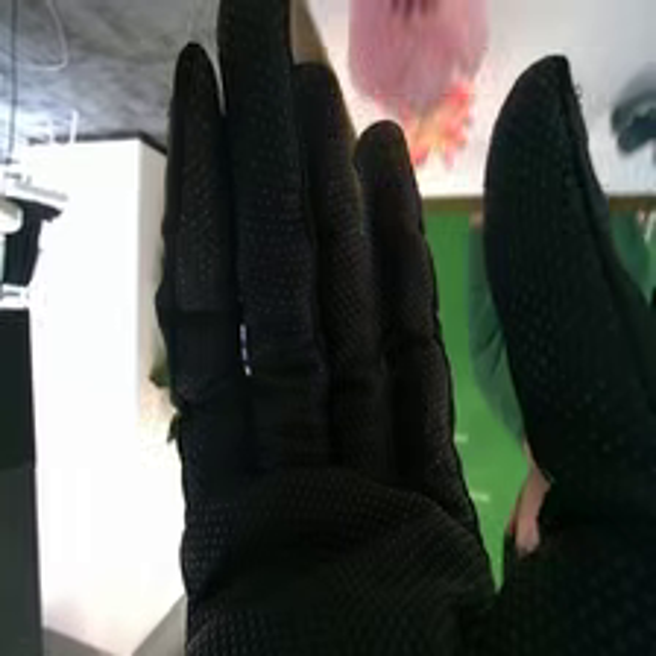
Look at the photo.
In this picture, how far from the camera is the spot at (x=98, y=282) in metres? No need to be exact. -> 2.5 m
If I'm looking through this camera, how far away is the spot at (x=144, y=443) in metres? No need to be exact. -> 2.6 m
Find the distance between the spot at (x=57, y=508) and the camera. I need it in metres. No need to be exact. -> 2.6 m
What depth does the camera see the spot at (x=130, y=174) at in metres? No need to be exact. -> 2.5 m
If I'm looking through this camera, how far away is the spot at (x=121, y=431) in metres? No need to be exact. -> 2.5 m
